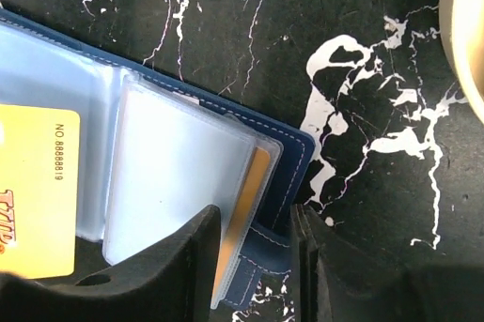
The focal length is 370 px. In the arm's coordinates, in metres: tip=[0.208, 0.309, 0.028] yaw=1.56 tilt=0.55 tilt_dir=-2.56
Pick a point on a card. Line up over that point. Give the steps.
Card: at (24, 145)
Going straight down, the gripper lands at: (255, 211)
Error right in the image ~ -0.075 m
Error up in the image ~ 0.029 m
Image right, in the arm's axes = (cos(yaw), sin(yaw)) = (cos(1.56), sin(1.56)) = (0.011, 1.000)
Image up, in the arm's axes = (-sin(yaw), cos(yaw)) = (-1.000, 0.011)
Move = error right * image right + error up * image up = -0.075 * (0.011, 1.000) + 0.029 * (-1.000, 0.011) = (-0.030, -0.075) m
Target = tip + move = (0.208, 0.309) + (-0.030, -0.075) = (0.178, 0.234) m
Length of the move = sqrt((-0.030)**2 + (-0.075)**2) = 0.081 m
Lined up to begin with (within 0.02 m)? 0.081 >= 0.02, so no
